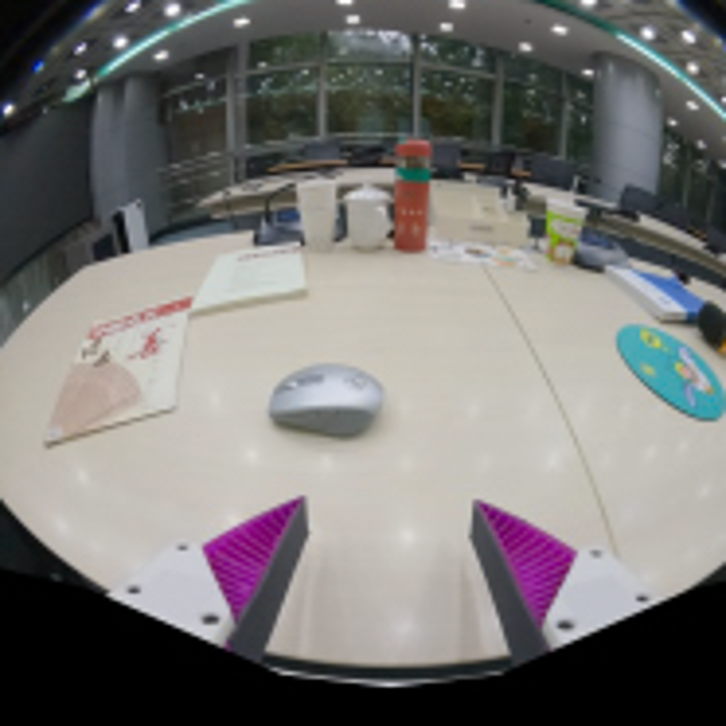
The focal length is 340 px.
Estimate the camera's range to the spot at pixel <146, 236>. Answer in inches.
About 140.1 in.

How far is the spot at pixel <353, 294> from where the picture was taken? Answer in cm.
About 49.1 cm.

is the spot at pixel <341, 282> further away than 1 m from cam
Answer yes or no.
No.

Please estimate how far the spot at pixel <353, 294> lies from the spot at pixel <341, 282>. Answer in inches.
About 1.9 in.

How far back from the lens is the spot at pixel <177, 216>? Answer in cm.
About 457.4 cm.

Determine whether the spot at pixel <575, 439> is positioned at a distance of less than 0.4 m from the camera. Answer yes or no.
Yes.

